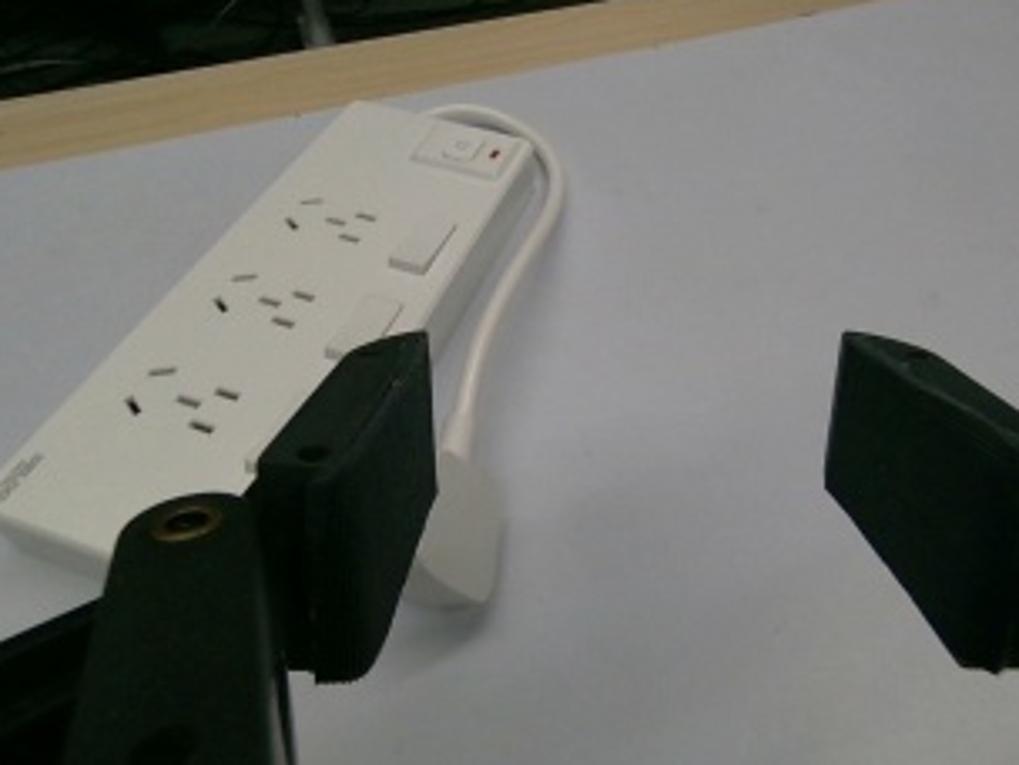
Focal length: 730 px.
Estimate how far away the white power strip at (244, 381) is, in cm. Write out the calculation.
True size ≈ 21.1 cm
Edges: (71, 563), (484, 132)
Apparent size = √((484 - 71)² + (563 - 132)²) = 597 px
Distance = focal length · true size / apparent size = 730 · 21.1 / 597 = 25.8 cm
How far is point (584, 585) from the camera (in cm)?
21.5
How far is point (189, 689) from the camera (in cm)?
5.3
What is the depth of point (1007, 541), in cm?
7.6
